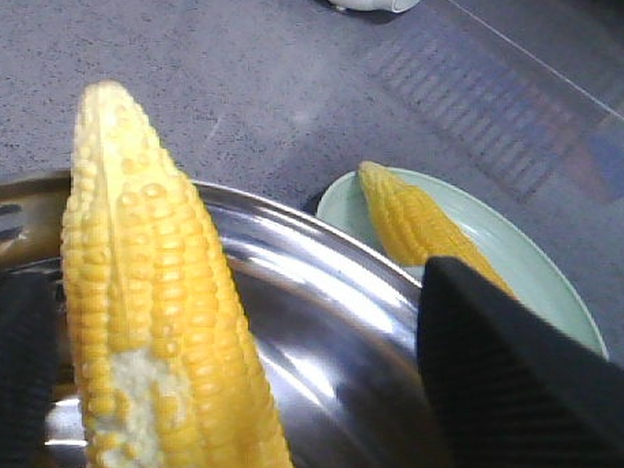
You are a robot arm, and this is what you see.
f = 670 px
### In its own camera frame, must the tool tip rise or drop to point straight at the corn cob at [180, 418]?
Down from the camera's view.

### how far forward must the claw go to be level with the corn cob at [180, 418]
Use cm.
About 1.5 centimetres along the axis.

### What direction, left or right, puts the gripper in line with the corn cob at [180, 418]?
Looks like left.

